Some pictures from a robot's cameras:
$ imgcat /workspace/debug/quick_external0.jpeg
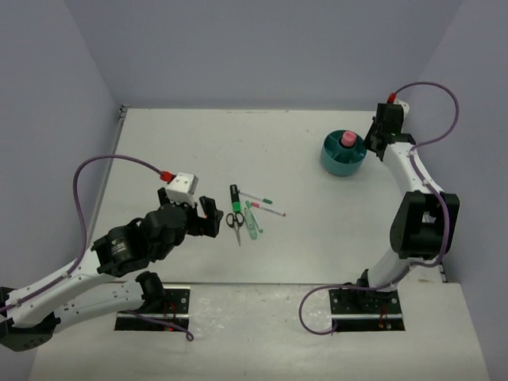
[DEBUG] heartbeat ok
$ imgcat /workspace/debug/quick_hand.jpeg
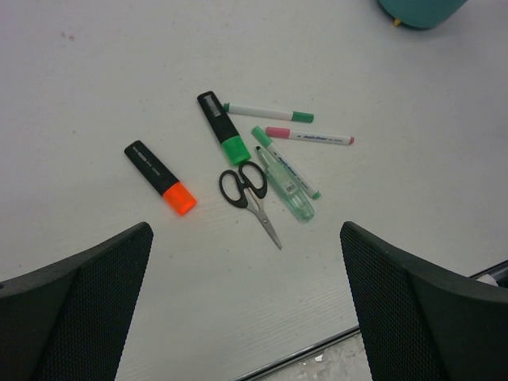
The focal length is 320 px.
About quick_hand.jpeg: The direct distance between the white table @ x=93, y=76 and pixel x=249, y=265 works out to 305 mm.
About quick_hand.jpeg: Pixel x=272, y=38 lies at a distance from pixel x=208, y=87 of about 128 mm.
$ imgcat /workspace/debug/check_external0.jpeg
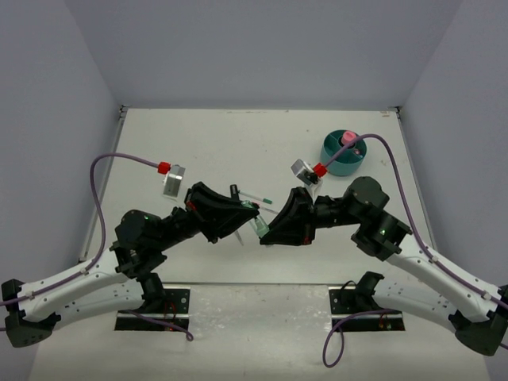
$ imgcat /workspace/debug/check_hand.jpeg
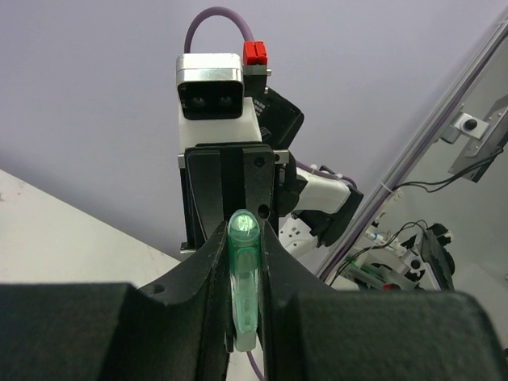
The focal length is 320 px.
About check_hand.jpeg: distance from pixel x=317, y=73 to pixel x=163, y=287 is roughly 685 mm
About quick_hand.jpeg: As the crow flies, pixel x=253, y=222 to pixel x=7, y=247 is 265 mm.
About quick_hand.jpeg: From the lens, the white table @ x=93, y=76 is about 399 mm away.
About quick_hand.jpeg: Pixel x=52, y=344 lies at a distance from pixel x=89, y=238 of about 300 mm.
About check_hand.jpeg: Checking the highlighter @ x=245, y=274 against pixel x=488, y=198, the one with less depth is the highlighter @ x=245, y=274.
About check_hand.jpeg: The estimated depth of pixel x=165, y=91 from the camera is 719 mm.
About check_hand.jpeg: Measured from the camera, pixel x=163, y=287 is 78 mm away.
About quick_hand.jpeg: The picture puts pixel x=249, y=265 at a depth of 370 mm.
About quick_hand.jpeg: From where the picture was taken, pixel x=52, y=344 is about 79 mm away.
